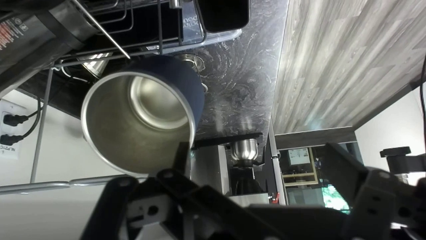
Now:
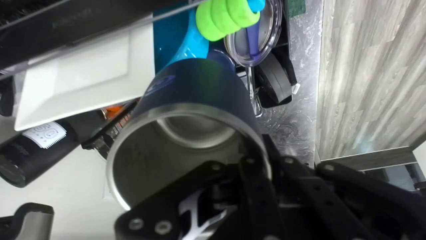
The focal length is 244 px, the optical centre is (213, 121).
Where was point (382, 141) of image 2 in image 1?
[331, 120]
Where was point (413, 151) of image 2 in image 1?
[355, 131]
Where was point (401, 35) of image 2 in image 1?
[366, 11]
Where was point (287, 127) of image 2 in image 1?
[243, 88]
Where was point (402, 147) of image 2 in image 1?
[346, 127]
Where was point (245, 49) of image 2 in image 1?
out of view
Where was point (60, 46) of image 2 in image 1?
out of view
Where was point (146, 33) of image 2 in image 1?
out of view
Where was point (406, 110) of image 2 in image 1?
[356, 91]
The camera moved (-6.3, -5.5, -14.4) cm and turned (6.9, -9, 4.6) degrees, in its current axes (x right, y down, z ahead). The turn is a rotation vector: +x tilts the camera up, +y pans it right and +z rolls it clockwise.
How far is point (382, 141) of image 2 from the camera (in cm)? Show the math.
Same point in image 1: (331, 120)
Lens distortion: small
With the camera's turn undone = (331, 120) rotated by (-6.9, 9, -4.6) degrees = (384, 139)
Disparity in x = 384 - 382 = 2 px, too small to triangulate
Depth: about 448.7 cm
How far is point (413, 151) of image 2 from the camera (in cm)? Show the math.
Same point in image 1: (355, 131)
Lens distortion: small
With the camera's turn undone = (355, 131) rotated by (-6.9, 9, -4.6) degrees = (416, 149)
Disparity in x = 416 - 413 = 3 px, too small to triangulate
Depth: about 487.8 cm
